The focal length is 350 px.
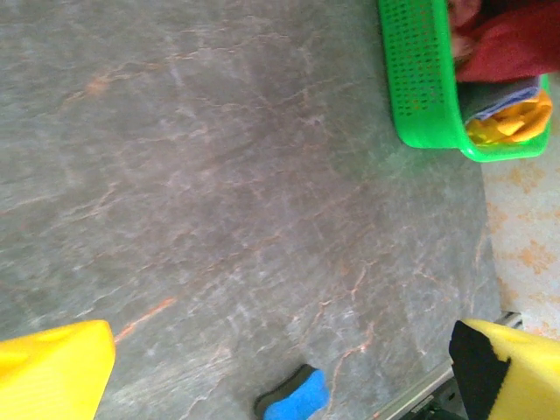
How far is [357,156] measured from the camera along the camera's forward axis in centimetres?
39.5

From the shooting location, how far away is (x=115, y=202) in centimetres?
24.8

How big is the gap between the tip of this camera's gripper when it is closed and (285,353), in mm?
251

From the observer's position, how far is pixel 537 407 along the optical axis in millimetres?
63

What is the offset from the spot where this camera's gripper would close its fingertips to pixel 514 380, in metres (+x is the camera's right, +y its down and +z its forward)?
(0.047, -0.001, -0.025)

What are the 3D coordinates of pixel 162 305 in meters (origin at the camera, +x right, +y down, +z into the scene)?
(-0.087, 0.073, 0.262)

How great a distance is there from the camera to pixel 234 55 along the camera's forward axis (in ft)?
1.019

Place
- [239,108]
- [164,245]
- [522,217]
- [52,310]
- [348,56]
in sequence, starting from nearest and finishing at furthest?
[52,310] → [164,245] → [239,108] → [348,56] → [522,217]

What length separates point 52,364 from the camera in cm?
7.3

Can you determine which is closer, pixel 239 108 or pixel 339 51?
pixel 239 108

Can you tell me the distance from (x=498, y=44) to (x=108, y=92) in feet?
1.204

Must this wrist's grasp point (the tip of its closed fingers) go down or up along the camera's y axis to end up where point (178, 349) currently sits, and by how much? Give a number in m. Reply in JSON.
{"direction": "down", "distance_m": 0.074}

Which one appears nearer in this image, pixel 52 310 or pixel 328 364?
pixel 52 310

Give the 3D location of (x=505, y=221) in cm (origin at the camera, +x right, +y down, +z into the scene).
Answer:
(40.1, 1.9, 59.5)

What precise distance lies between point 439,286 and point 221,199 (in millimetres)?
349

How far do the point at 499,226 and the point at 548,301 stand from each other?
0.145 meters

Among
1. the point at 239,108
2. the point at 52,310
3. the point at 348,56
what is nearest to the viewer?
the point at 52,310

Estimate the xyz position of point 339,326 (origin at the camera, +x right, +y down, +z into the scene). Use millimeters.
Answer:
(68, 123, 365)

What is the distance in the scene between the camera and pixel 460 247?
1.683 ft

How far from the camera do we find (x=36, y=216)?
0.722ft

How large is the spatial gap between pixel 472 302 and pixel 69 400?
575mm

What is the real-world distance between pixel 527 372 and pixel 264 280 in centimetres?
26.0

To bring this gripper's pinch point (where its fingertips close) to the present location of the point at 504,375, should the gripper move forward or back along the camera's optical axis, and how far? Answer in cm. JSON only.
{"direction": "back", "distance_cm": 2.2}

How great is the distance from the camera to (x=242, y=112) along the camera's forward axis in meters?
0.312

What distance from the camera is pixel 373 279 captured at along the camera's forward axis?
0.399m

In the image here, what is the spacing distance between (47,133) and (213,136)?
0.395 feet

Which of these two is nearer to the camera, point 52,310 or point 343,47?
point 52,310
